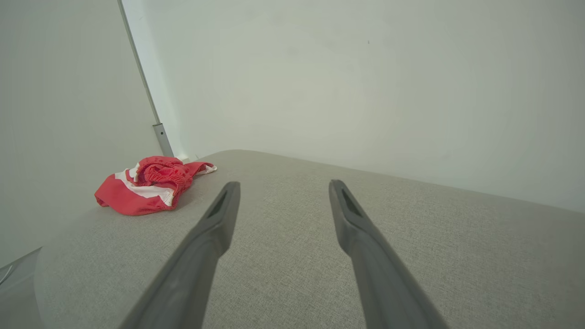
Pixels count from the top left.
What's the depth to the point at [44, 289]?
Options: 11 inches | 17 inches | 25 inches | 38 inches
11 inches

Quick one: depth of the point at [468, 187]?
Options: 40 inches | 19 inches
19 inches

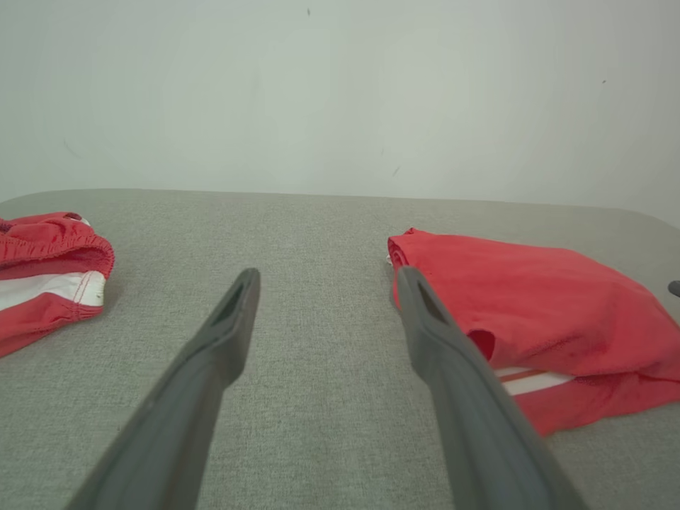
What's the depth to the point at [571, 166]?
Options: 10 inches | 50 inches | 17 inches | 29 inches
29 inches

Quick one: depth of the folded garment @ [550, 319]?
Options: 6 inches | 9 inches
9 inches

